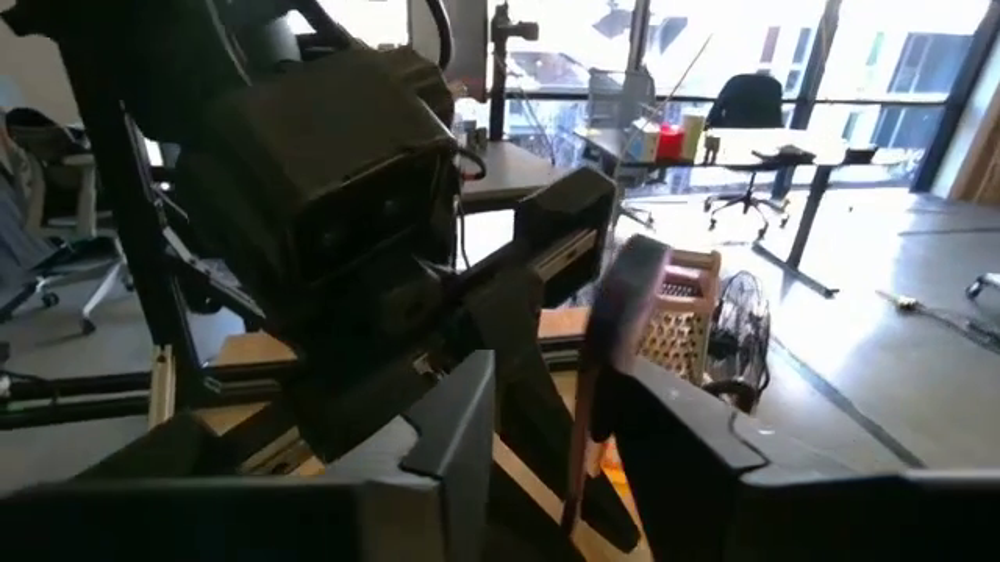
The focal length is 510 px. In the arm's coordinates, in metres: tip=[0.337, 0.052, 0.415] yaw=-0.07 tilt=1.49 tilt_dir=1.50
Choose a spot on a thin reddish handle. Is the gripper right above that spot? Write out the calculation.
Thin reddish handle: at (578, 445)
Going straight down, the gripper lands at: (548, 526)
Error right in the image ≈ 0.005 m
Error up in the image ≈ -0.005 m, after correcting for the viewing angle (in raw pixels, the point is above the landing spot)
Image right, in the arm's axes = (cos(yaw), sin(yaw)) = (cos(-0.07), sin(-0.07)) = (0.998, -0.070)
Image up, in the arm's axes = (-sin(yaw), cos(yaw)) = (0.070, 0.998)
Move = error right × image right + error up × image up = 0.005 × (0.998, -0.070) + (-0.005) × (0.070, 0.998) = (0.005, -0.005) m
Goal = tip + move = (0.337, 0.052) + (0.005, -0.005) = (0.342, 0.047) m
Length of the move = √(0.005² + (-0.005)²) = 0.007 m
Lined up (within 0.02 m)? 0.007 < 0.02, so yes
